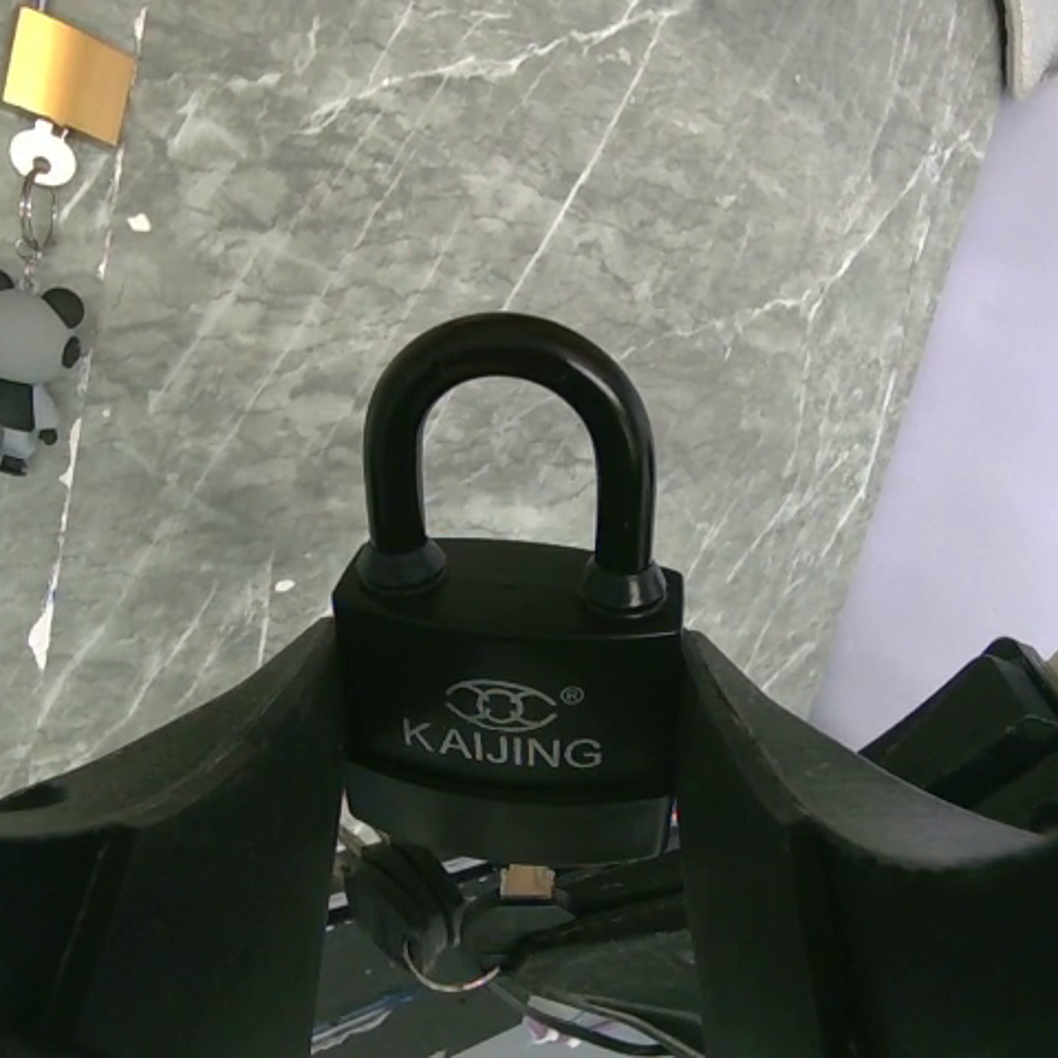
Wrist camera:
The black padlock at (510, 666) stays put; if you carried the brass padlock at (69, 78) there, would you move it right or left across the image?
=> Right
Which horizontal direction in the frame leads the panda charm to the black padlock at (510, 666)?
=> Right
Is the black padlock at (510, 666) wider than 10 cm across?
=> No
